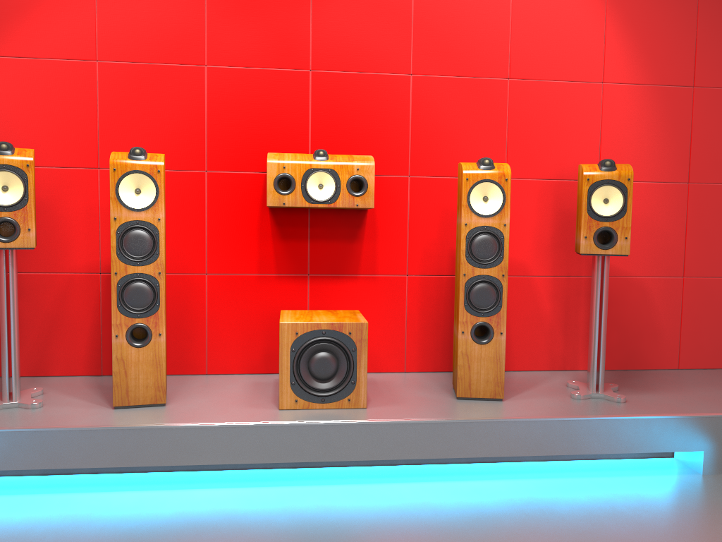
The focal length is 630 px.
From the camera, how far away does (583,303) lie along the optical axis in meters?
3.29

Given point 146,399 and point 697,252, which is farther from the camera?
point 697,252

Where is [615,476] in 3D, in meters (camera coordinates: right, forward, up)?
(1.04, 2.55, -0.84)

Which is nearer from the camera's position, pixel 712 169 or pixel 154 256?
pixel 154 256

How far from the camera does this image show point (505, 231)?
266 centimetres

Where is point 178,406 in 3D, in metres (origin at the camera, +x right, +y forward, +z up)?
(-0.75, 2.57, -0.55)

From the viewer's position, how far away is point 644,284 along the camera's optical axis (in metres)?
3.32

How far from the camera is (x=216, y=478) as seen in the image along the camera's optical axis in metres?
2.47

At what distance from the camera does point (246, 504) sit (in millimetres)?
2242

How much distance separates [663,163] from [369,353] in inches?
72.2

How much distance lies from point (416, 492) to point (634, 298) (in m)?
1.72

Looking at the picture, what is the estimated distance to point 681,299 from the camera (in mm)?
3355

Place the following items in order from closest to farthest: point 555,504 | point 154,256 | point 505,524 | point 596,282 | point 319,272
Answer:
point 505,524, point 555,504, point 154,256, point 596,282, point 319,272

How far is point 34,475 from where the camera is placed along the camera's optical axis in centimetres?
247

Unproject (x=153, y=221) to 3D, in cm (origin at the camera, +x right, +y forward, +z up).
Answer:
(-83, 250, 20)

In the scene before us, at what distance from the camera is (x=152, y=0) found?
2.94 m

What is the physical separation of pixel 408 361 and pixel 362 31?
5.45 ft

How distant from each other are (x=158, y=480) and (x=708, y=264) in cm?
294

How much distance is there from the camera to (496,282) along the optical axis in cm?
268

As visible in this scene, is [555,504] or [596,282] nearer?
[555,504]

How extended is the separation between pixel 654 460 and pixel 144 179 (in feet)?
8.08

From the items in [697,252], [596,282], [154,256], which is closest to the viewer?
[154,256]

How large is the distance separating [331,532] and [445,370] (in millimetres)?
1349
